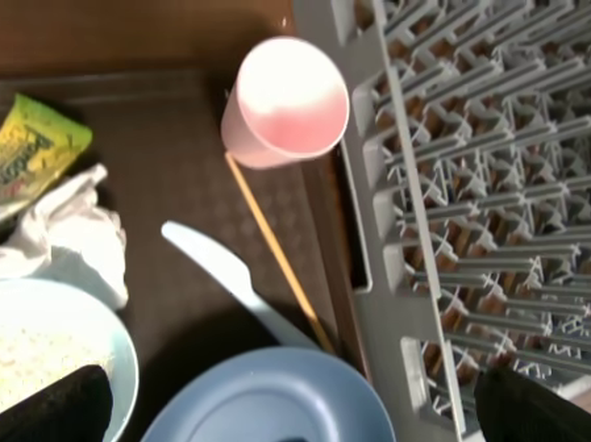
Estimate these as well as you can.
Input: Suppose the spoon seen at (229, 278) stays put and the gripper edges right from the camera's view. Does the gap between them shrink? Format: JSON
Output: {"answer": "no"}
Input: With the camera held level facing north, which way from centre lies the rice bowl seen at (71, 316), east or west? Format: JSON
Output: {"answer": "west"}
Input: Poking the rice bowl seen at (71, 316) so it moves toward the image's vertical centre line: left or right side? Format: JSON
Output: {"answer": "left"}
